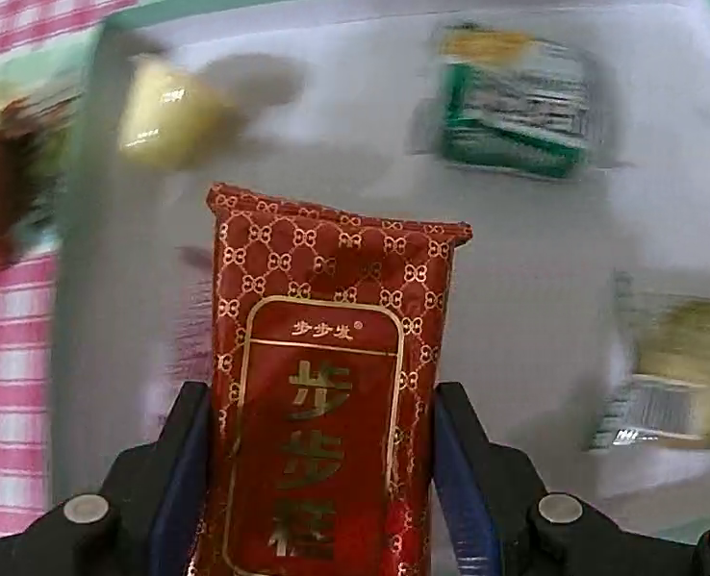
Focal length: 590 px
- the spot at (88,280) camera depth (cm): 21.3
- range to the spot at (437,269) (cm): 12.4
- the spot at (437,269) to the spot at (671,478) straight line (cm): 13.0
